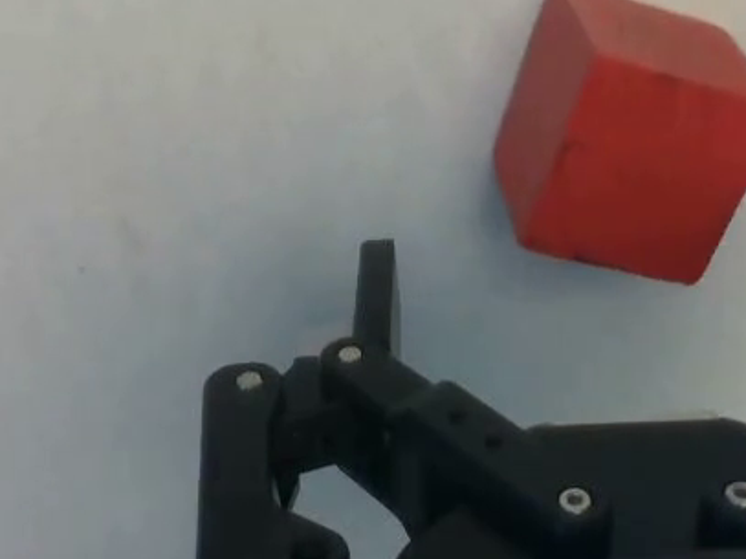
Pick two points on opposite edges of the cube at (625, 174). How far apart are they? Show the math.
Actual span ≈ 6.5 cm
Endpoints: (596, 263), (678, 16)
Span in pixels = √((678 - 596)² + (263 - 16)²) = 260 px
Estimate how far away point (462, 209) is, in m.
0.309
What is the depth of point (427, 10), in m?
0.274
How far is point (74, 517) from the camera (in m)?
0.361
